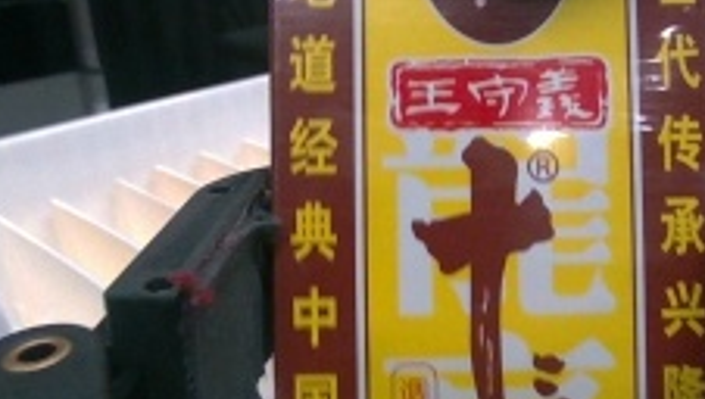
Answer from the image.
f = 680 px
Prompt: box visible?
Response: Yes

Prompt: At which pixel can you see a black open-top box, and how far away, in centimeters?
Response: Not in this picture

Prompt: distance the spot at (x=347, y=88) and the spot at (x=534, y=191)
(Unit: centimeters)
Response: ~2.6 cm

